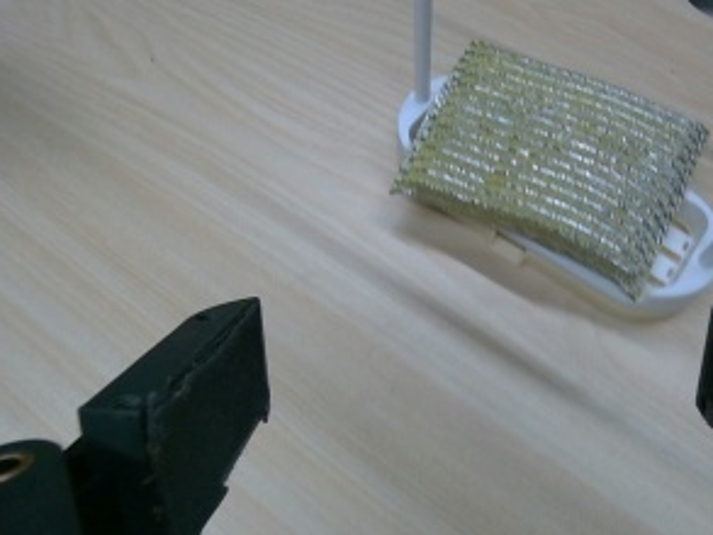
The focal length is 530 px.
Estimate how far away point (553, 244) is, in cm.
23.4
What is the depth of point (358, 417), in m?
0.225
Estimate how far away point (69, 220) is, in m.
0.266
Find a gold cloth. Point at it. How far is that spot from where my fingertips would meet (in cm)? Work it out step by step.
Where the fingertips would meet: at (476, 322), depth ≈ 11.2 cm
Gold cloth: at (551, 156), depth ≈ 23.9 cm
Forward = object depth − fingertip depth = 23.9 − 11.2 = 12.7 cm
Right of the fingertips ≈ 4.4 cm
Down from the fingertips ≈ -6.7 cm
Total distance = √(forward² + right² + down²) = √(12.7² + 4.4² + (-6.7)²) = 15.0 cm
